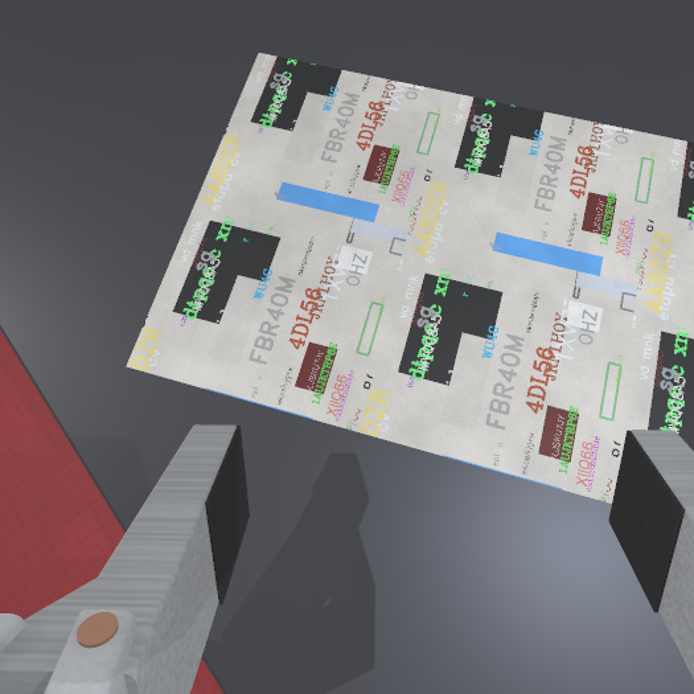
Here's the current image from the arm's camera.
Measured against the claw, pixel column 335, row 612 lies left.
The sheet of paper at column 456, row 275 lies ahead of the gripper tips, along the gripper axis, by 204 millimetres.
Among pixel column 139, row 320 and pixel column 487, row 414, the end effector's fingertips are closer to pixel column 487, row 414.
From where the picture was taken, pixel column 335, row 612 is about 266 millimetres away.
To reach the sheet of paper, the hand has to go right.
